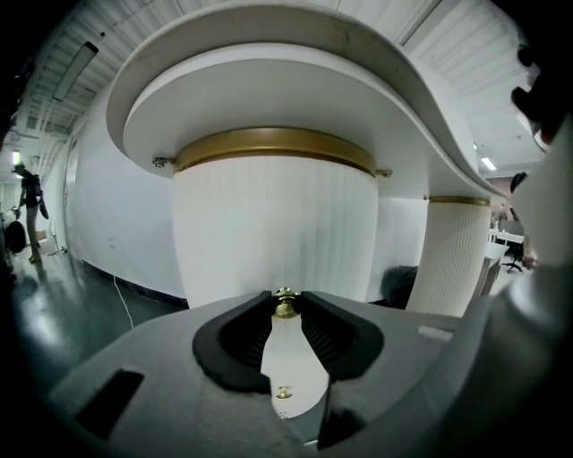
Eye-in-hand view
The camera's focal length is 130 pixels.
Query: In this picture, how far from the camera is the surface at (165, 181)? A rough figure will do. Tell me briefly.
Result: About 61 cm.
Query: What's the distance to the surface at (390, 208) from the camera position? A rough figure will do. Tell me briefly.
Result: It's roughly 66 cm from the lens.
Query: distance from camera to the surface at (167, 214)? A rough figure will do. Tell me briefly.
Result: Estimated at 64 cm.
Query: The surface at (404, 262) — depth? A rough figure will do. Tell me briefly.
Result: Roughly 70 cm from the viewpoint.
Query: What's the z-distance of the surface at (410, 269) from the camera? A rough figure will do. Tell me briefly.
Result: Maybe 60 cm.
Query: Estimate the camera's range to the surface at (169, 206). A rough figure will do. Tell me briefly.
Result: About 63 cm from the camera.
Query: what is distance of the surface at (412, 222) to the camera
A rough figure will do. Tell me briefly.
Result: Somewhere near 67 cm.
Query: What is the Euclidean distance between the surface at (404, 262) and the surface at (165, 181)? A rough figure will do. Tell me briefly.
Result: Around 156 cm, point to point.
